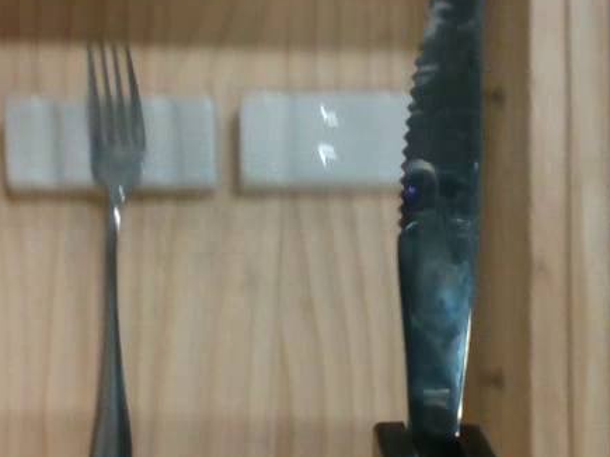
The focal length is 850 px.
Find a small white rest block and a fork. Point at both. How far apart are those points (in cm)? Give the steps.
Small white rest block: at (309, 138), depth ≈ 42.4 cm
Fork: at (115, 112), depth ≈ 42.4 cm
Gap across the image ≈ 9.7 cm
Depth gap = 42.4 - 42.4 = 0.0 cm
Total distance = √(gap across the image² + depth gap²) = √(9.7² + 0.0²) = 9.7 cm
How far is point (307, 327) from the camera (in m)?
0.430
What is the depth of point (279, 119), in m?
0.424
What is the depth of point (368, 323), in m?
0.429
